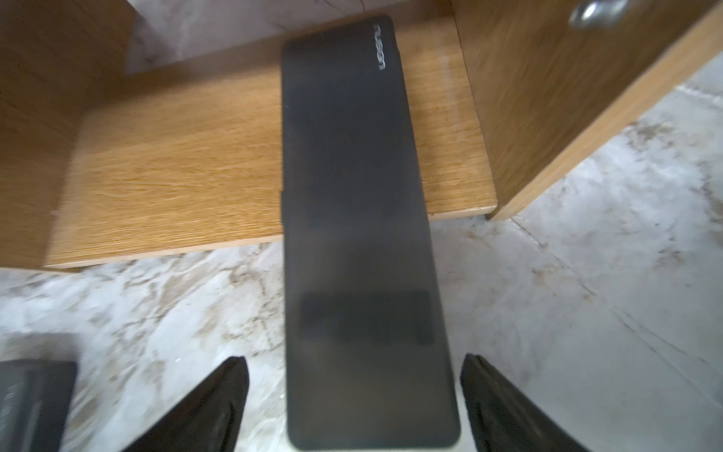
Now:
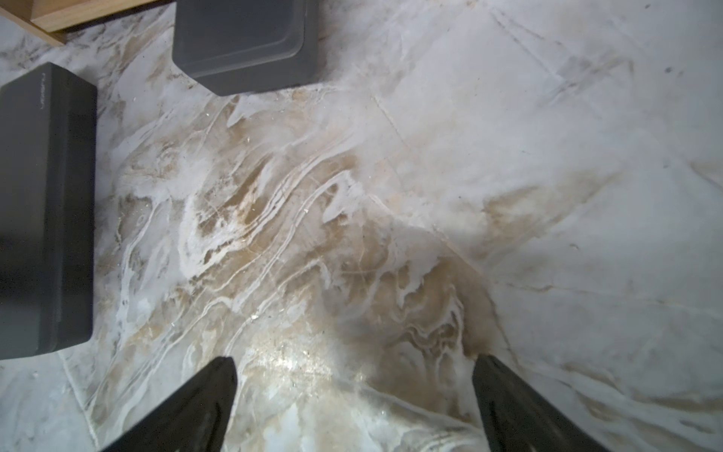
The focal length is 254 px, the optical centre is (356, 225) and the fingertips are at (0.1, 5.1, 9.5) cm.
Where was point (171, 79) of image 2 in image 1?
[228, 340]
